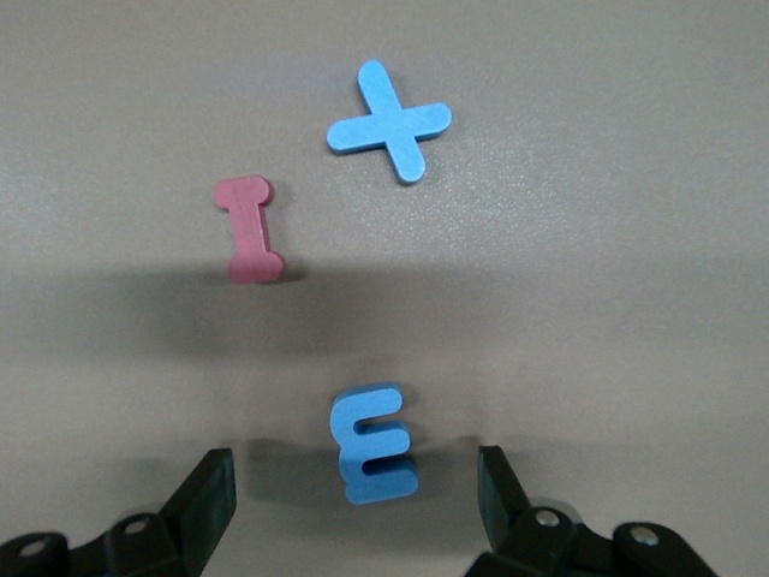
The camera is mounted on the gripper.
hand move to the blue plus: 13 millimeters to the right, 111 millimeters up, 12 millimeters back
